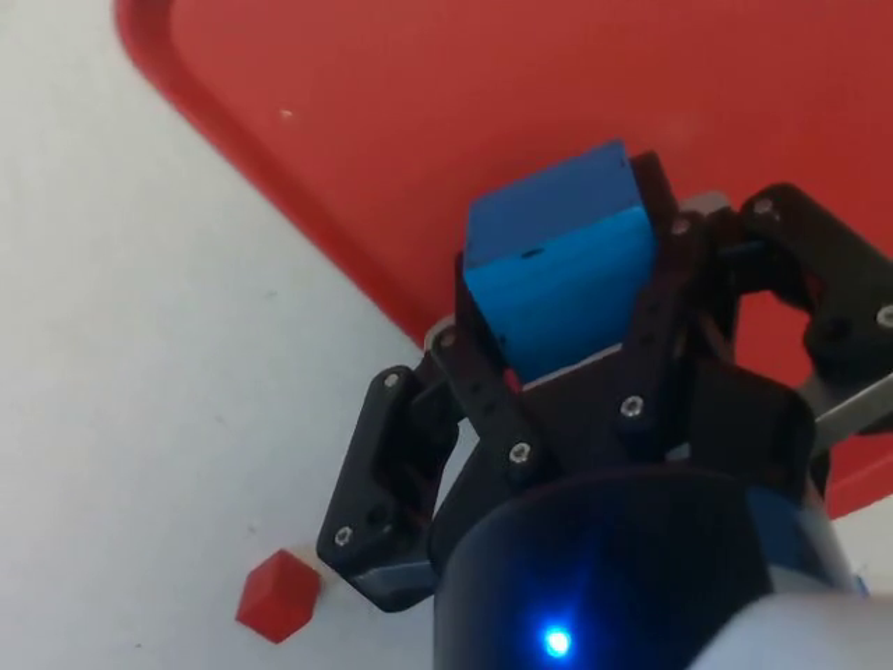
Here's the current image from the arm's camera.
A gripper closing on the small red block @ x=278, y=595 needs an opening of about 1.6in.
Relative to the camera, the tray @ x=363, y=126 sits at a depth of 13.0in.
